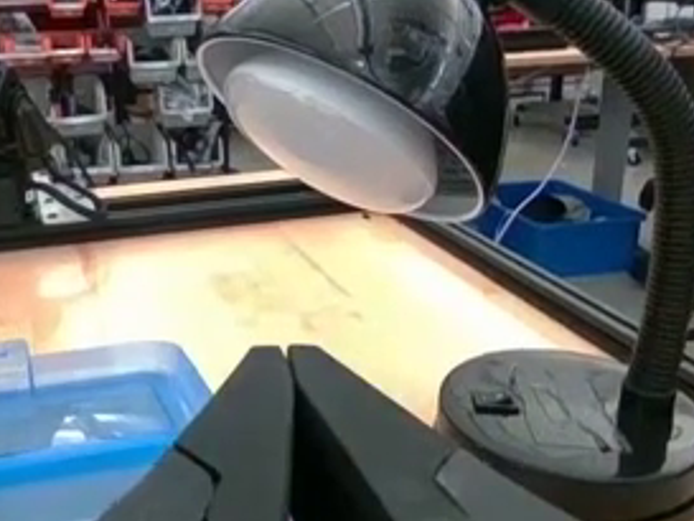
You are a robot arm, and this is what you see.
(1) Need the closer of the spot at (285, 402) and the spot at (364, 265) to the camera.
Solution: the spot at (285, 402)
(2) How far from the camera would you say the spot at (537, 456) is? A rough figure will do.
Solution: ~37 centimeters
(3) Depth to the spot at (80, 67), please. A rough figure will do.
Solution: ~231 centimeters
